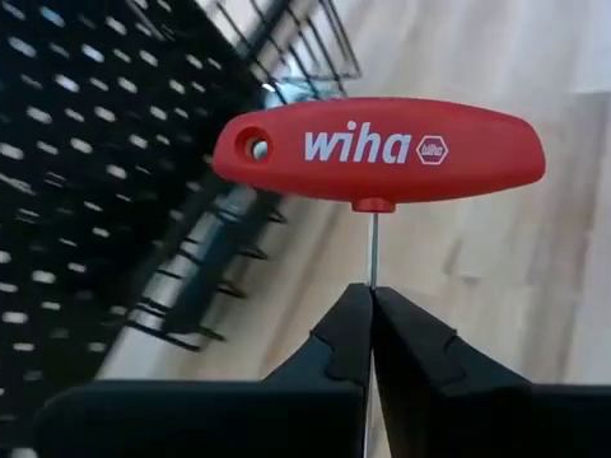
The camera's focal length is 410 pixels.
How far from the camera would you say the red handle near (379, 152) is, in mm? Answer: 90 millimetres
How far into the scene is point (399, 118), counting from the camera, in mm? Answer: 90 millimetres
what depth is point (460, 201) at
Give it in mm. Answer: 229 millimetres
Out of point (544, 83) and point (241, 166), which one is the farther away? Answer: Point (544, 83)
